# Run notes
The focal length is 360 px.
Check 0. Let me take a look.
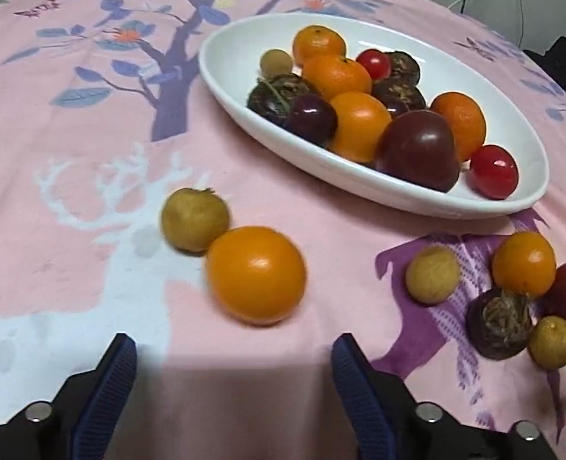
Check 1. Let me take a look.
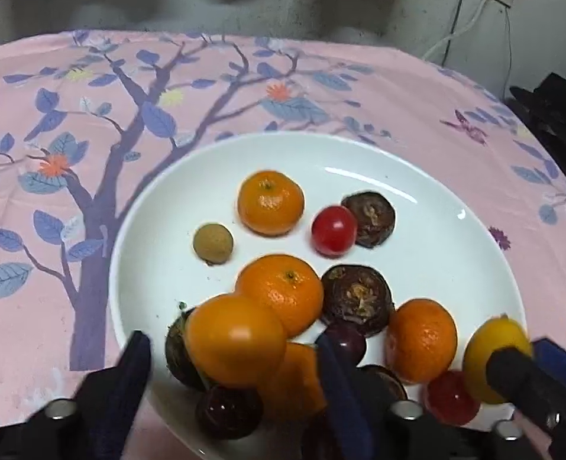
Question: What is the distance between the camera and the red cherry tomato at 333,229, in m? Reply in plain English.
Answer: I'd estimate 0.223 m.

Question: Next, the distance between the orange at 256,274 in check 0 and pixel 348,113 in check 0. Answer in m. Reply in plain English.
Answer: About 0.100 m apart.

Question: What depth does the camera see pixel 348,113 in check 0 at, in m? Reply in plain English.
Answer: Estimated at 0.174 m.

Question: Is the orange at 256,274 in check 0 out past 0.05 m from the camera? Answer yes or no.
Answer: yes

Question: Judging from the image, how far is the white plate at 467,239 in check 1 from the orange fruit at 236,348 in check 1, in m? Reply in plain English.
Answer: About 0.204 m.

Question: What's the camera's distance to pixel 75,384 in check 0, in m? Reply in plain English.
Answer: 0.076 m from the camera.

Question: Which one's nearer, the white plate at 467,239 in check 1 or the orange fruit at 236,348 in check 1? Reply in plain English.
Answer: The orange fruit, I think.

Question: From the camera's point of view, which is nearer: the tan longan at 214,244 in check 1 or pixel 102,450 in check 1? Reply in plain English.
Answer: The nearer one is pixel 102,450 in check 1.

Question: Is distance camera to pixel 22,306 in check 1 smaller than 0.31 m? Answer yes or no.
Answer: yes

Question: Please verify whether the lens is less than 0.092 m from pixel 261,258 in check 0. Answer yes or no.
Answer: no

